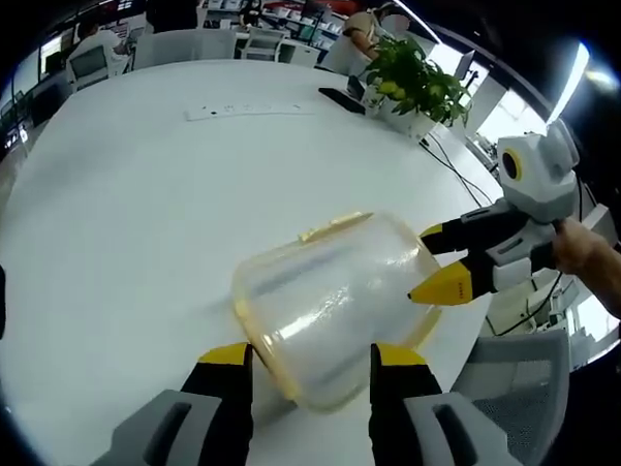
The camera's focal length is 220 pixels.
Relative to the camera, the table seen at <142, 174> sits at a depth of 215 mm.
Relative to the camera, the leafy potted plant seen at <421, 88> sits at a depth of 486 mm.
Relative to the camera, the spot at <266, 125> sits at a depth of 365 mm.
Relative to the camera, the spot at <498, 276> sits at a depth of 103 mm.
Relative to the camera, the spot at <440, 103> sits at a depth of 503 mm.
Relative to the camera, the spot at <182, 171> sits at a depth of 240 mm.
